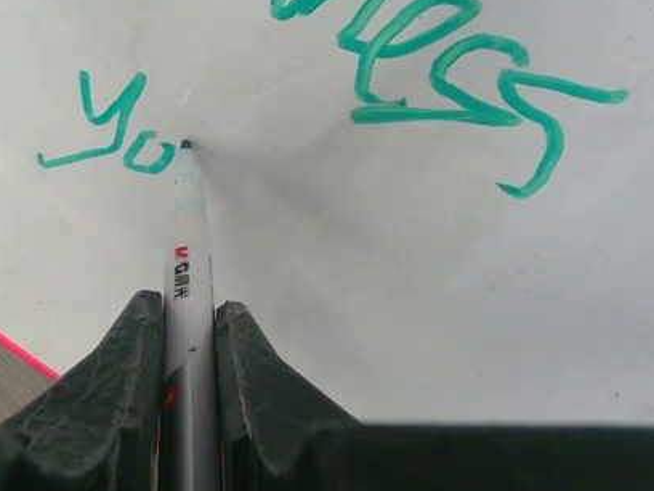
Q1. Of the point at (361,310) and the point at (119,373), which lies nearer to the camera?
A1. Pretty sure it's the point at (119,373).

Q2. Going by depth from the camera, is the point at (226,339) the nearer one relative to the point at (159,164)? (yes/no)
A2. yes

Q3. Could you check if the point at (648,397) is closer to the camera than 80 mm? (yes/no)
A3. no

Q4. Give the depth of the point at (231,385) relative to the camera.
A4. Roughly 97 mm.

